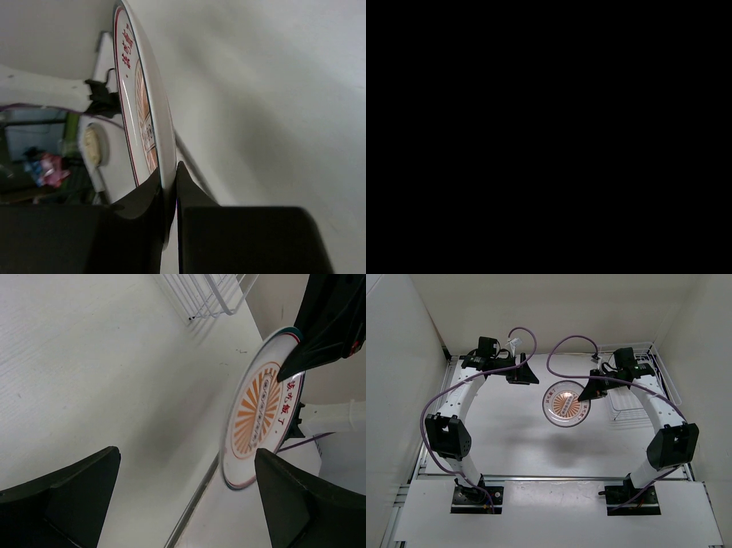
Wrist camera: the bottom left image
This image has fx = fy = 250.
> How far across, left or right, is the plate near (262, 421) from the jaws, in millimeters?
84 millimeters to the right
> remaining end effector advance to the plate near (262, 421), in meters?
0.105 meters
